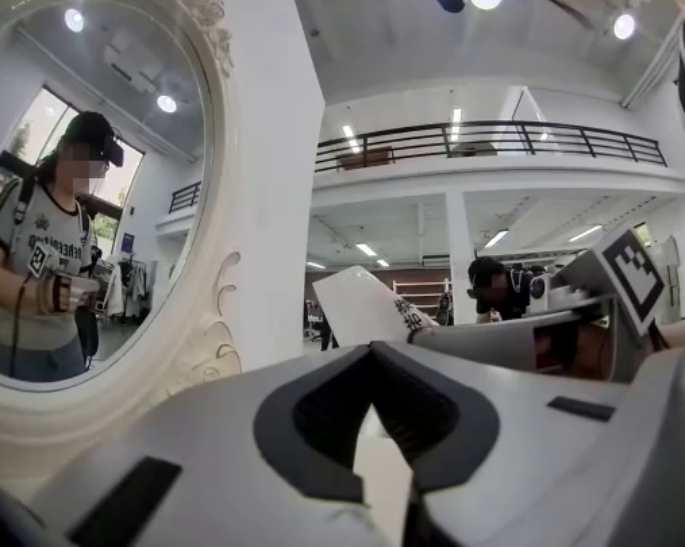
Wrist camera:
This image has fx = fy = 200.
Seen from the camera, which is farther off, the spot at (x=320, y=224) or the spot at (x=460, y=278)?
The spot at (x=320, y=224).
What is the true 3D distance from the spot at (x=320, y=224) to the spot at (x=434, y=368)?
3.53 metres.
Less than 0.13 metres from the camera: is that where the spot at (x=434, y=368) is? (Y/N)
Y.
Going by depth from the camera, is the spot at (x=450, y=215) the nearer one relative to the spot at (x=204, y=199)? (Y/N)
N.
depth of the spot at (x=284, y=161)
0.55 metres.
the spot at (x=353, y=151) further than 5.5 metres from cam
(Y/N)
N.
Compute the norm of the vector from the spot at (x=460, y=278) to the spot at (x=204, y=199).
2.18 metres.
